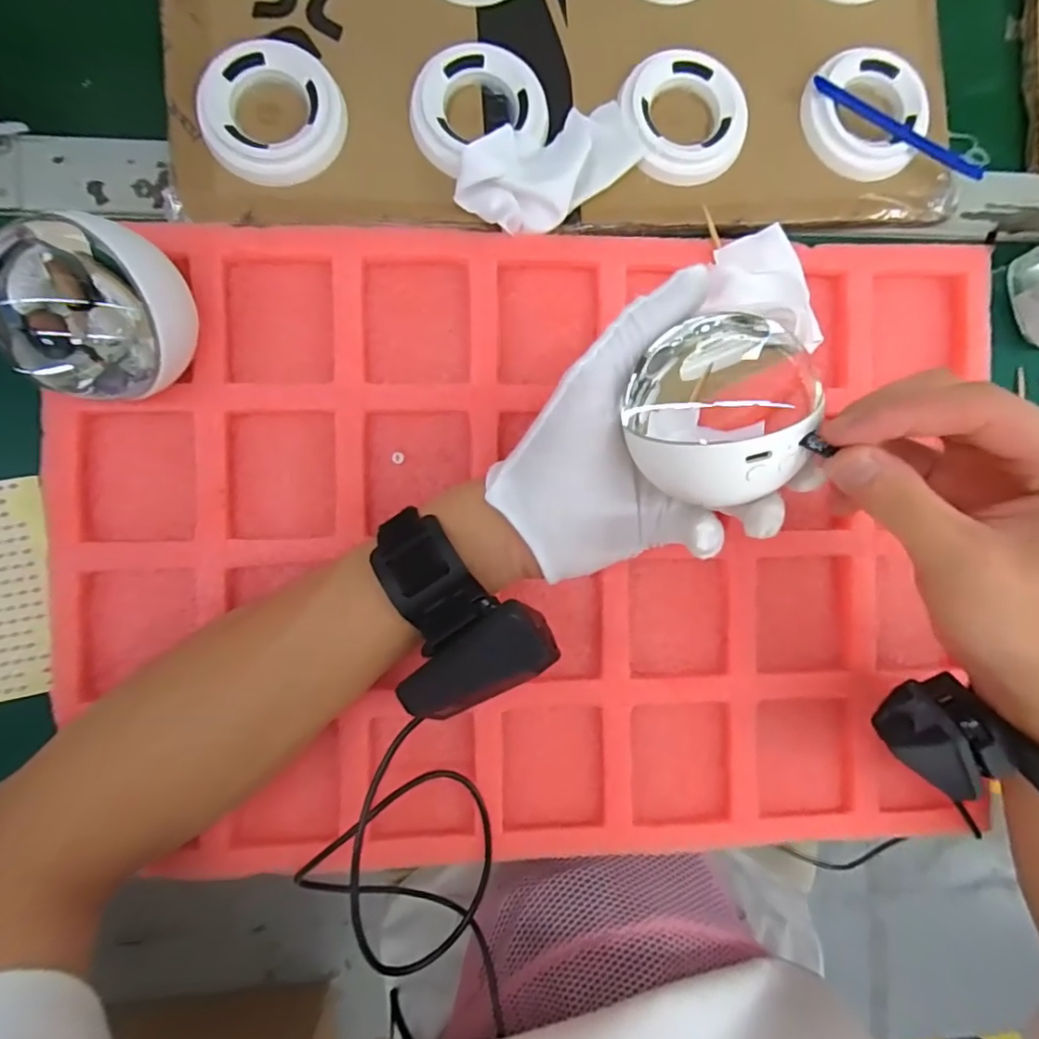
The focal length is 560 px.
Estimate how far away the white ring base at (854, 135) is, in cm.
31.7
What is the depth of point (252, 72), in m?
0.29
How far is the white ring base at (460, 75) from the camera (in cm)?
29.9
